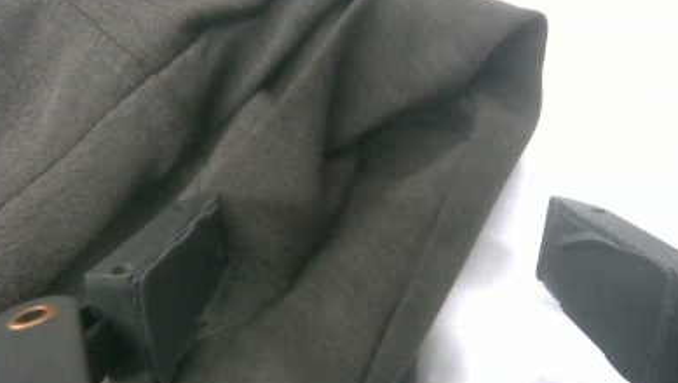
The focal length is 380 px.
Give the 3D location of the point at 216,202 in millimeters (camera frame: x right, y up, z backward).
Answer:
(-32, -3, -99)

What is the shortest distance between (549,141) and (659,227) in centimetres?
4.2

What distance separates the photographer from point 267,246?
107 mm

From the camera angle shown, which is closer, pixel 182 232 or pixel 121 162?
pixel 182 232

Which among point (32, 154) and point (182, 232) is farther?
point (32, 154)

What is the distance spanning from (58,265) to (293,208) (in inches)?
2.60

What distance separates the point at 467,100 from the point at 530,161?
0.040m

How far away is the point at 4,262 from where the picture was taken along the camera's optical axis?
9.8cm

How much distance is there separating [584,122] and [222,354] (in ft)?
0.464

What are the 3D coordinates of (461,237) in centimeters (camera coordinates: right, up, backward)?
(3.3, -1.3, -10.2)

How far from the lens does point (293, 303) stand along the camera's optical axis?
110mm

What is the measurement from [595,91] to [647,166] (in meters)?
0.032

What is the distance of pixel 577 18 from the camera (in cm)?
14.2

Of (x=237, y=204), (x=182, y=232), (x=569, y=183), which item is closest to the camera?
(x=182, y=232)

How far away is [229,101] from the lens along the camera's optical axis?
118 mm

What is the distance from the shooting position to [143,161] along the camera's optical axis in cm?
11.1

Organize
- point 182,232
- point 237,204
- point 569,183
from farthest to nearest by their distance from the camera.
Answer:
point 569,183
point 237,204
point 182,232

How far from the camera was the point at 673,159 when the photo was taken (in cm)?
11.9

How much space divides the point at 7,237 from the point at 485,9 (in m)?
0.141

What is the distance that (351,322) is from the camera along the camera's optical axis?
0.100 m

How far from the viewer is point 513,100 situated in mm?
112

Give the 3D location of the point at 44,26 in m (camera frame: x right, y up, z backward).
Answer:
(-0.087, 0.049, -0.112)
